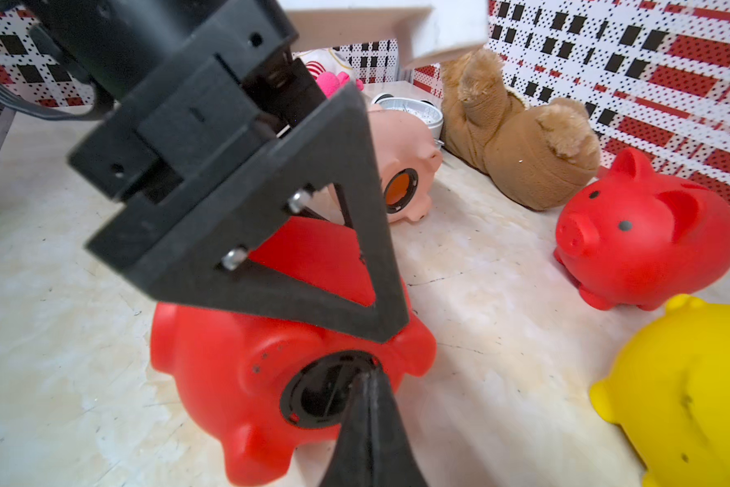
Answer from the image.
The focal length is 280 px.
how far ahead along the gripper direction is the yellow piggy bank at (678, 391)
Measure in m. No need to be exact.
To be level with the yellow piggy bank at (678, 391), the gripper must still advance 0.03m.
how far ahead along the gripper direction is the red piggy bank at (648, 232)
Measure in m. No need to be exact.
To be level with the red piggy bank at (648, 232), the gripper must still advance 0.12m.
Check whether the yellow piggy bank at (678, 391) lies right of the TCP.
Yep
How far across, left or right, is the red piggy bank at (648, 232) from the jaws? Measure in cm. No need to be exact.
Seen from the wrist camera, the red piggy bank at (648, 232) is offset from the fingertips by 20cm right.
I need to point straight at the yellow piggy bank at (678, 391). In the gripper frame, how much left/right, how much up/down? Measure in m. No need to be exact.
To center the yellow piggy bank at (678, 391) on the tool axis, the gripper moves 0.15m right and 0.04m down.
